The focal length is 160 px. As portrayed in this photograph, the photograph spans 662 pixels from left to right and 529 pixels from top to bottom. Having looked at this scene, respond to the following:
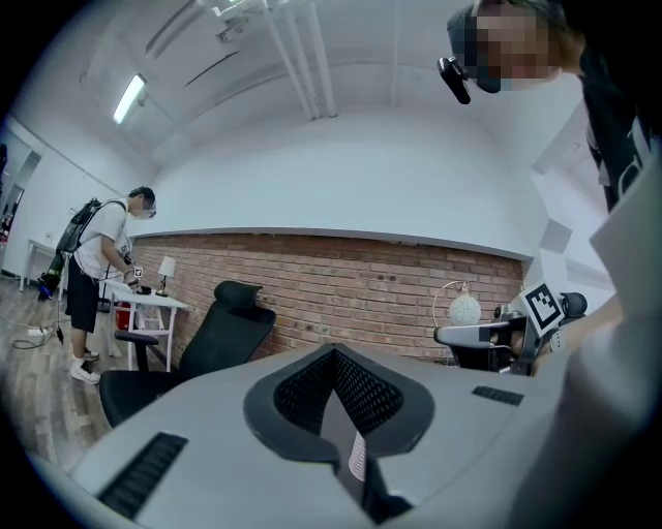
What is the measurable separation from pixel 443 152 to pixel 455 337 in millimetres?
1474

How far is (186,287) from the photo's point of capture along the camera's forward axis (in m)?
1.19

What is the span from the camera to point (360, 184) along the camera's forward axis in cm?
97.4

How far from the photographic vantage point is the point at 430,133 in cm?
102.0

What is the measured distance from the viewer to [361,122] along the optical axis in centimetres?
117.7

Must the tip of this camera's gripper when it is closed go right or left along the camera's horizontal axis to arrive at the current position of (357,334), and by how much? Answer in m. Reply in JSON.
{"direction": "right", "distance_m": 0.144}

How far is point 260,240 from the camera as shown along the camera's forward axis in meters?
1.16

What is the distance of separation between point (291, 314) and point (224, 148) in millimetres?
2213

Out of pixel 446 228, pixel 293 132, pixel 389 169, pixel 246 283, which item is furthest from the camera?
pixel 293 132

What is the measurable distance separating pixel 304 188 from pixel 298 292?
73.4cm

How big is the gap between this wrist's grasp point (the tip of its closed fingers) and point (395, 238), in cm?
89.4

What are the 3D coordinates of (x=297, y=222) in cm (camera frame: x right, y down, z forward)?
(-22.1, -27.0, 97.5)

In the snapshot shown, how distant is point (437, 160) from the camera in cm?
93.3

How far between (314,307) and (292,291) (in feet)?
0.61

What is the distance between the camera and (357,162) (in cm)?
103.1

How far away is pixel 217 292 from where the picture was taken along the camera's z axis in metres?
0.87

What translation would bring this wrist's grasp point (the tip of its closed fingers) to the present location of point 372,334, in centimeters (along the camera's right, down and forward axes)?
(23.4, 36.0, 74.6)

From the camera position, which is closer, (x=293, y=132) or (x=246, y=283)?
(x=246, y=283)

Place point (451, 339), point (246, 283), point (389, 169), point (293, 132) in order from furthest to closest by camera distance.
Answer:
point (293, 132), point (246, 283), point (389, 169), point (451, 339)

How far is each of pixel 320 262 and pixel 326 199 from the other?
1.383 feet

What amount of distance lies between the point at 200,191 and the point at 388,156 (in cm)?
191.3

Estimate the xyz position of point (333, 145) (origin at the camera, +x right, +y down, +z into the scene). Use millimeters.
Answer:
(16, -1008, 1128)

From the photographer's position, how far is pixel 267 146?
1.30 meters

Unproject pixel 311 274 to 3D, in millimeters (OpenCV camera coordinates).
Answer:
(-130, 67, 1018)

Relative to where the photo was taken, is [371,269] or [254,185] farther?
[254,185]

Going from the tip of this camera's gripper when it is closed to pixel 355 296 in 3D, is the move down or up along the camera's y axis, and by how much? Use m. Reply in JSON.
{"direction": "down", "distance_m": 0.141}

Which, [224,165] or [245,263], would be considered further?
[224,165]
